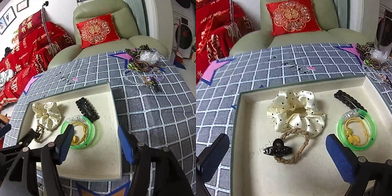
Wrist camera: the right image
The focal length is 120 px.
How much farther from the camera is the dotted cream scrunchie @ column 296, row 112 than the cream tray @ column 257, row 189?
A. 1.6 inches
B. 2.6 inches
C. 1.0 inches
D. 0.6 inches
B. 2.6 inches
Estimate the camera's range to the black beaded barrette @ column 350, row 101.
A. 4.2 inches
B. 8.7 inches
B. 8.7 inches
depth of the point at column 248, row 185
A. 5.1 inches
B. 9.7 inches
C. 2.7 inches
D. 1.4 inches
A. 5.1 inches
camera to the point at column 294, row 180 distance pls
A. 5.4 inches
B. 3.2 inches
C. 9.4 inches
D. 1.8 inches
A. 5.4 inches
